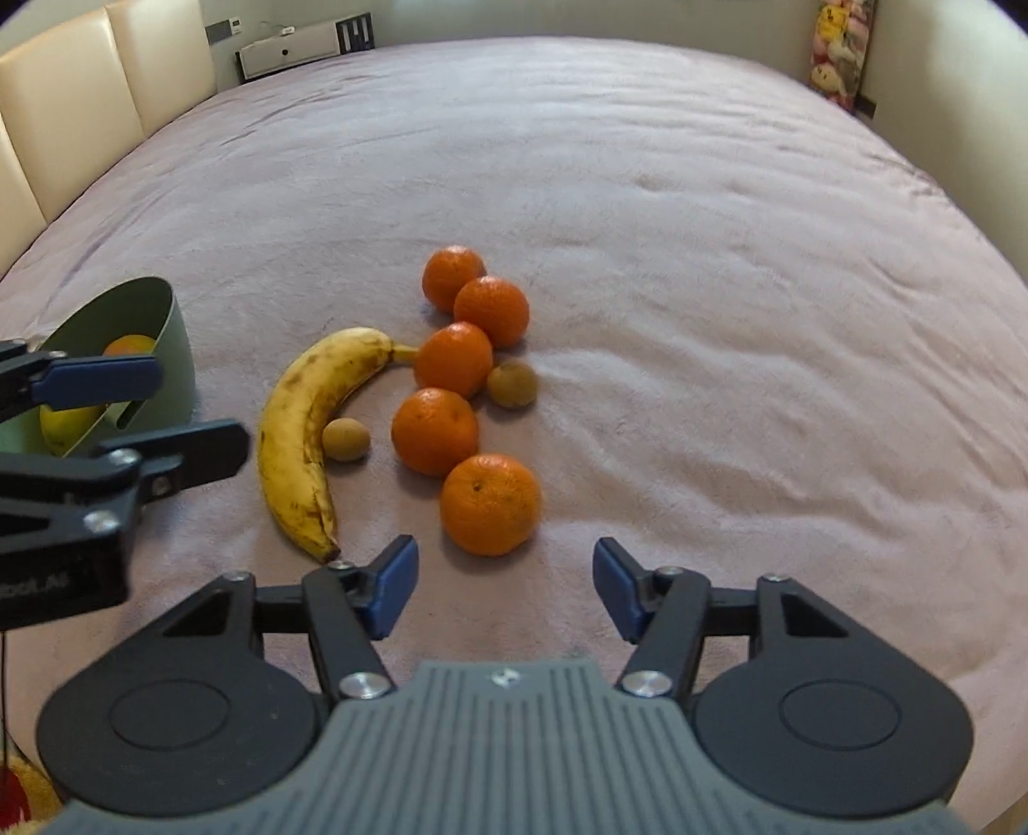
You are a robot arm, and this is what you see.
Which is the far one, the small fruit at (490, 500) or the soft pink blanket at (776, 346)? soft pink blanket
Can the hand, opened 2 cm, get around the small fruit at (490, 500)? No
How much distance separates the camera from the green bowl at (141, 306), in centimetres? 27.9
